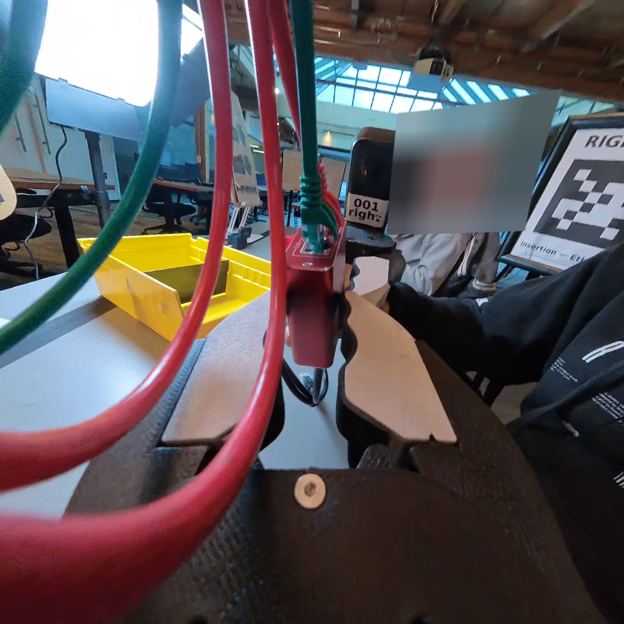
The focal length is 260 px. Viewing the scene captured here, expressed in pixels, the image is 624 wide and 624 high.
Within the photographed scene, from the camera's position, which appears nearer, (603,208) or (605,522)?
(605,522)

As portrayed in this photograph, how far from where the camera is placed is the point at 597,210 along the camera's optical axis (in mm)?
518

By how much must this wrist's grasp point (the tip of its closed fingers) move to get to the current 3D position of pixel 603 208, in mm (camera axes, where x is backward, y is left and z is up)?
(-367, -570, 193)

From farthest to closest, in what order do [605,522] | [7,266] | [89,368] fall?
[7,266] > [89,368] > [605,522]

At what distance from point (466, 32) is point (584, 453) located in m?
5.457

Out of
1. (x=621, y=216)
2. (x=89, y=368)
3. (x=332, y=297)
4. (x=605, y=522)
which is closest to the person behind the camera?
(x=332, y=297)

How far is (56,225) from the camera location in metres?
3.079

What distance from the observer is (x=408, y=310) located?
356 millimetres

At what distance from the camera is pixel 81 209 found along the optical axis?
14.240 ft

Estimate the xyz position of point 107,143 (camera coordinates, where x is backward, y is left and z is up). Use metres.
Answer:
(-4.923, 3.853, 3.169)

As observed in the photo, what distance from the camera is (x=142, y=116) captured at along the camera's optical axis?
25.08 inches

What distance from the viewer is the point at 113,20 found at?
426 millimetres

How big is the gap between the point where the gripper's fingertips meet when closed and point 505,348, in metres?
0.367

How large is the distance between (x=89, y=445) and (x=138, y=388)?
17 millimetres

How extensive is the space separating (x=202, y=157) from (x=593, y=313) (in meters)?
5.857

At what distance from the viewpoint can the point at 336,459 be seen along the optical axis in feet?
0.879

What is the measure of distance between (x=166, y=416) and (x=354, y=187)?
234 mm

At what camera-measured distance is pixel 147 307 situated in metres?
0.392

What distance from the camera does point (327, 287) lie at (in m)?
0.111

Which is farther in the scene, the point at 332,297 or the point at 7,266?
the point at 7,266

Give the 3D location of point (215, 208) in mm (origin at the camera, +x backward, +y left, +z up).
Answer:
(-89, 33, 35)

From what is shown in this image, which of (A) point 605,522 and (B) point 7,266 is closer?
(A) point 605,522

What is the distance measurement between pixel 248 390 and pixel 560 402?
0.329 metres

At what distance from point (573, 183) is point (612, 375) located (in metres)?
0.527

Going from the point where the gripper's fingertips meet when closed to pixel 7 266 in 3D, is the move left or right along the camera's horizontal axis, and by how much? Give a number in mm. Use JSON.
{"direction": "left", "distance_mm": 2080}

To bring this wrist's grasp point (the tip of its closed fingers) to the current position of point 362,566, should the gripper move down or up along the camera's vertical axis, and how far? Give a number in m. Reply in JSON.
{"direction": "down", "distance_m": 0.049}

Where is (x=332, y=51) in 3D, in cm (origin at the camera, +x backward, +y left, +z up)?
(-407.3, -32.6, 405.8)
